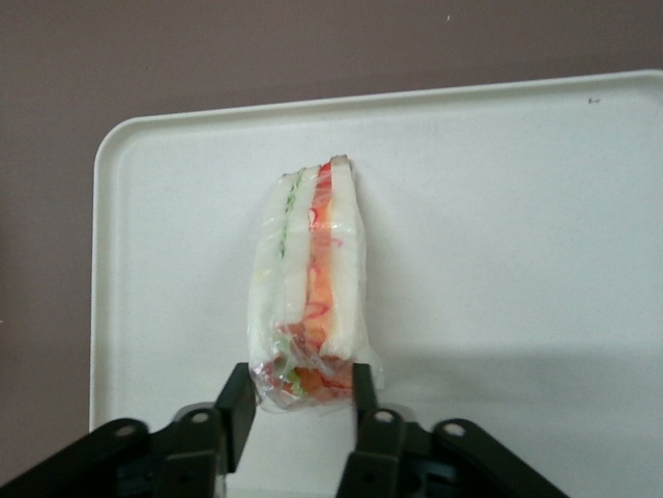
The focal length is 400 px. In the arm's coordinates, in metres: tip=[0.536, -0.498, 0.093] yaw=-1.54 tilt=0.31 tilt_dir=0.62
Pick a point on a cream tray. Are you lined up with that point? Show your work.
Cream tray: pixel (497, 208)
Spot straight below the gripper: (306, 381)
Error right in the picture ~ 0.098 m
Error up in the picture ~ 0.085 m
Picture right, in the arm's axes = (cos(yaw), sin(yaw)) = (cos(-1.54), sin(-1.54)) = (0.031, -1.000)
Picture up, in the arm's axes = (-sin(yaw), cos(yaw)) = (1.000, 0.031)
Move = error right * picture right + error up * picture up = 0.098 * (0.031, -1.000) + 0.085 * (1.000, 0.031) = (0.088, -0.095) m
Goal = tip + move = (0.536, -0.498) + (0.088, -0.095) = (0.624, -0.593) m
Length of the move = sqrt(0.088**2 + (-0.095)**2) = 0.129 m
Lined up (within 0.02 m)? 0.129 >= 0.02, so no
